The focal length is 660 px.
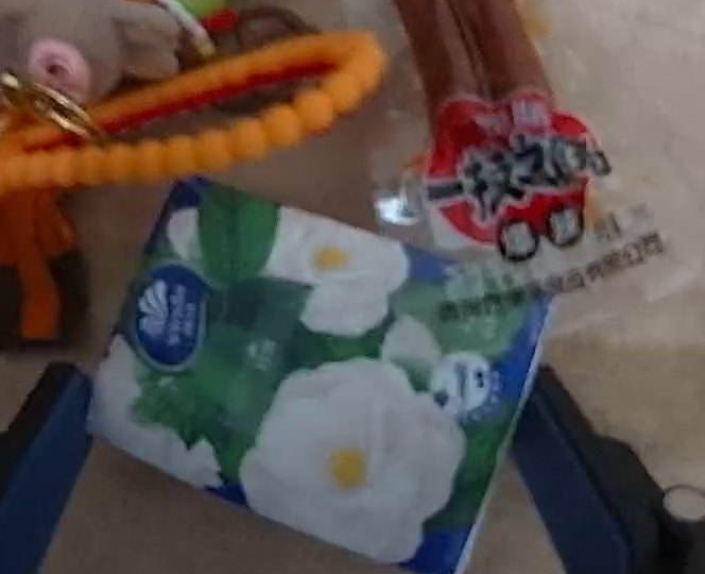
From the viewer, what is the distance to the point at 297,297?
0.103 m

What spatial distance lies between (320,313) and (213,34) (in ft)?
0.244

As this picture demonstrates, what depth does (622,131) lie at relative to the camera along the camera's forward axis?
5.18 inches

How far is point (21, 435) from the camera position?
0.287 feet

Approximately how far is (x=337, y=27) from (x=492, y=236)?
77 mm

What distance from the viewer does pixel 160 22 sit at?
0.414 feet

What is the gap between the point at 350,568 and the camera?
0.407 ft

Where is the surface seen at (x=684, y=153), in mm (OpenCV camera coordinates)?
(73, -27, 129)

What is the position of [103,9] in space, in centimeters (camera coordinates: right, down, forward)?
(-4.9, -5.4, 11.5)

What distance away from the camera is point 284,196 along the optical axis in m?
0.140

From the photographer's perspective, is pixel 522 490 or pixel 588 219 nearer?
pixel 588 219

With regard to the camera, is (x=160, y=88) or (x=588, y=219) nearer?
(x=588, y=219)

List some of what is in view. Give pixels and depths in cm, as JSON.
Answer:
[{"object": "floral tissue pack", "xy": [320, 391], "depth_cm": 10.1}]

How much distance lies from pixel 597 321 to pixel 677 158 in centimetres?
4.0

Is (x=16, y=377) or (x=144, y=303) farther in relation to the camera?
(x=16, y=377)

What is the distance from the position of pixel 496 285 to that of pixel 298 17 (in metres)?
0.087

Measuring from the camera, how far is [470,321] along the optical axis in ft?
0.319

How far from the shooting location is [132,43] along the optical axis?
0.122 m
